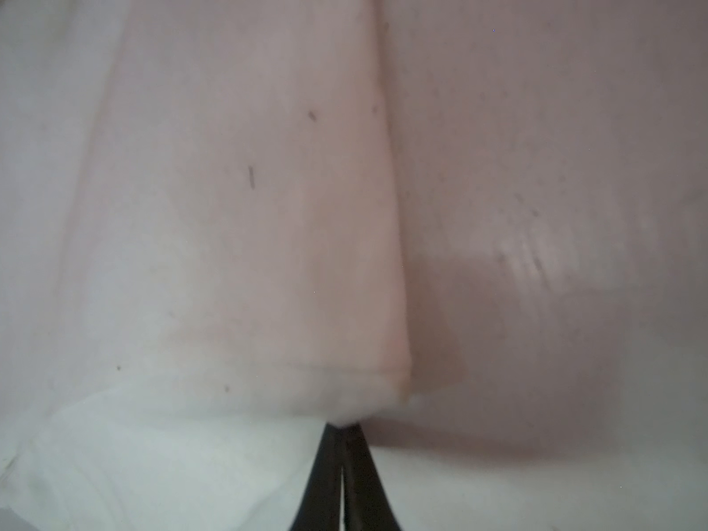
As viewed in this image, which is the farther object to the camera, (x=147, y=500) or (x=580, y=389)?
(x=147, y=500)

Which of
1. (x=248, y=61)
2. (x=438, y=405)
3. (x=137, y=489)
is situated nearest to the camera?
(x=248, y=61)

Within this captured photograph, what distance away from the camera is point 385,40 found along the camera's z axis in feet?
0.184

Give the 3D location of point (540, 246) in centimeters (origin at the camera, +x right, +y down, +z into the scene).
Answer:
(3.9, -0.4, 6.4)

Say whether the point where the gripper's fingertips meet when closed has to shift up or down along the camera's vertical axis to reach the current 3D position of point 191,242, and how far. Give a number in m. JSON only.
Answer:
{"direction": "up", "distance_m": 0.056}

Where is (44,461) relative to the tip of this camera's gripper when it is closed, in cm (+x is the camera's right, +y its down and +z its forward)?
(-14.2, 3.8, 4.0)

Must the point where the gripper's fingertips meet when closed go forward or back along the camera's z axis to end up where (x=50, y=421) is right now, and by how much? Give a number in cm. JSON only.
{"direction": "forward", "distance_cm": 2.7}

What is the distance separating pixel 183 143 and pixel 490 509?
0.129 m

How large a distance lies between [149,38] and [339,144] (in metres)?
0.048

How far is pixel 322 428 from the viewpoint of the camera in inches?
3.54

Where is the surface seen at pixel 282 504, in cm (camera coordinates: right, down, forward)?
(-2.6, 8.0, 10.5)

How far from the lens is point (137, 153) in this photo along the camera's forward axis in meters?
0.073

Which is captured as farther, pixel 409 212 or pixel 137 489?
pixel 137 489

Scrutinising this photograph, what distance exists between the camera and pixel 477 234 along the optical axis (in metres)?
0.066

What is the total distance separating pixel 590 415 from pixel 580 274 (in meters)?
0.036

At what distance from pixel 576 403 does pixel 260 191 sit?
0.295ft

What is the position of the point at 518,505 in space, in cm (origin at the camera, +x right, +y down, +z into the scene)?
(4.8, 6.6, 9.0)

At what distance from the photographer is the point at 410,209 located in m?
0.066

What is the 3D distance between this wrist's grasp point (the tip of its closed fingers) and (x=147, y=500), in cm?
9.2

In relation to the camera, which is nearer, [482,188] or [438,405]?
[482,188]

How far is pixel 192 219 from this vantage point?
0.074m

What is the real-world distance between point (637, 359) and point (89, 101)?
0.464 ft

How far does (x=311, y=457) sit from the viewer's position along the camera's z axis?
96 mm

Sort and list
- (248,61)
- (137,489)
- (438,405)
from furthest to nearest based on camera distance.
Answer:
(137,489) > (438,405) > (248,61)

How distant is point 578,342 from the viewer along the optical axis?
0.070 metres

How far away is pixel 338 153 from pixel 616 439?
93 mm

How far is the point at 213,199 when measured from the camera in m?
0.072
